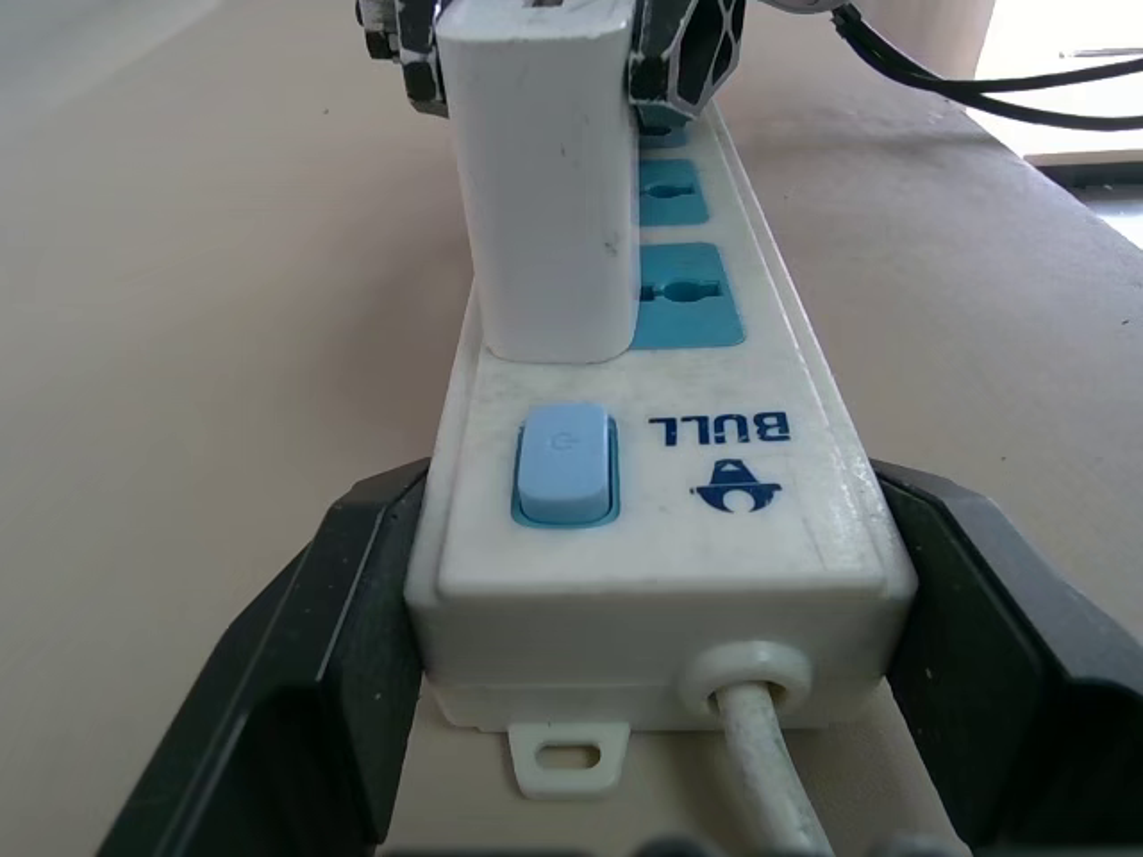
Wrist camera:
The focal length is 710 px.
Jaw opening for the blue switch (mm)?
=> 13 mm.
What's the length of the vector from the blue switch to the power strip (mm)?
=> 13 mm.
